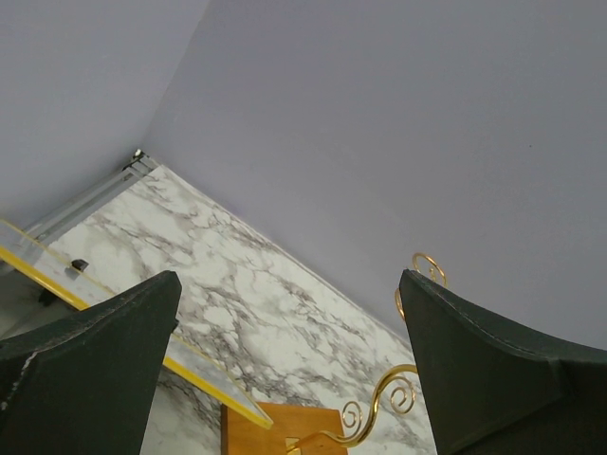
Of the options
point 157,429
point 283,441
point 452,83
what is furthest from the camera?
point 452,83

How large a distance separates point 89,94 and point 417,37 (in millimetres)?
480

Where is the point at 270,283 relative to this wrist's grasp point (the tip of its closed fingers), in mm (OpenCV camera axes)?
(-66, 86, 603)

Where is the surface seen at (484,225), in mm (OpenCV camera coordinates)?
(351, -14, 732)

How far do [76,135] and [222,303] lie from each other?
33.8 centimetres

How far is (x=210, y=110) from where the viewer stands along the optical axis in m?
0.711

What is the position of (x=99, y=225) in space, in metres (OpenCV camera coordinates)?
(-0.331, -0.011, 0.589)

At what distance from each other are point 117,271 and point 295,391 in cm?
34.4

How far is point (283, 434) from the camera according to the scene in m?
0.532

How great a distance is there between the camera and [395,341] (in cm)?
89.4

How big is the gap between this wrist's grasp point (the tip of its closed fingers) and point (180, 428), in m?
0.427

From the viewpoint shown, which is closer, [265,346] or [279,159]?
[265,346]

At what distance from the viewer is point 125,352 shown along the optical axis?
4.14 inches

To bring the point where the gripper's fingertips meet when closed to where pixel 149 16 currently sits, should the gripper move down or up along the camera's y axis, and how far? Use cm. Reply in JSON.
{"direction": "up", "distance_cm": 29.4}

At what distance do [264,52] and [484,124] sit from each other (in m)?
0.396

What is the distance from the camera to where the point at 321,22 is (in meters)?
0.594

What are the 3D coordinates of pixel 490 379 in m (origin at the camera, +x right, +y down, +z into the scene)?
(0.039, 0.031, 0.078)

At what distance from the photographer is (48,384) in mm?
74

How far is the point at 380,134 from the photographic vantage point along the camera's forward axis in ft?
2.211

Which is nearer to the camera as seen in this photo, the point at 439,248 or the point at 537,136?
the point at 537,136

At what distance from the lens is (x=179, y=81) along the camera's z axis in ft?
2.265

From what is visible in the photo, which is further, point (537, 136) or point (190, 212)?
point (190, 212)

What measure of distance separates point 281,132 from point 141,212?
295mm

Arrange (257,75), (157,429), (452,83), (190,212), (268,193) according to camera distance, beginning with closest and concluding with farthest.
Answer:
1. (157,429)
2. (452,83)
3. (257,75)
4. (190,212)
5. (268,193)

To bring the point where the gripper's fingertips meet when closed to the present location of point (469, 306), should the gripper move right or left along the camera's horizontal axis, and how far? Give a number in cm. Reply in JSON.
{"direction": "right", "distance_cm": 5.2}

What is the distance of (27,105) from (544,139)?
28.72 inches

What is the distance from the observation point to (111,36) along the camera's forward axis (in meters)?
0.424
